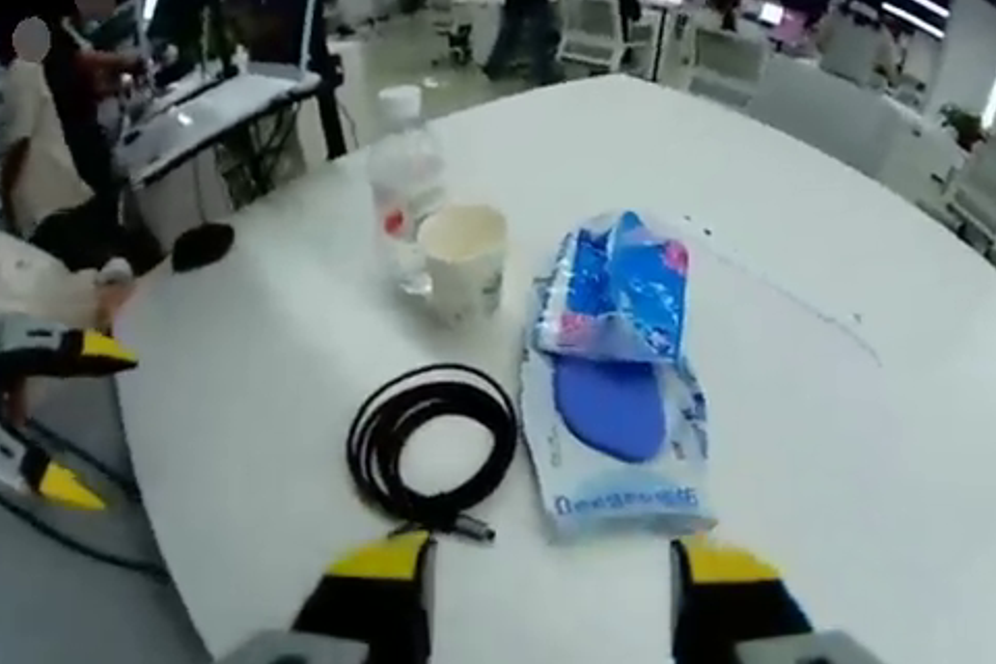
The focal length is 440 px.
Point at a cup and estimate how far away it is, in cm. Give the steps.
Position in the image: (461, 239)
Edge pixels: (461, 206), (461, 324)
Size in pixels = 324 − 206 = 118 px
Real size ≈ 9.3 cm
Depth = focal length × real size / size in pixels = 440 × 9.3 / 118 = 34.7 cm
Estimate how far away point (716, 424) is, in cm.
30.1
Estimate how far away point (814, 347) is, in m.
0.357
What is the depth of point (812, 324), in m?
0.379
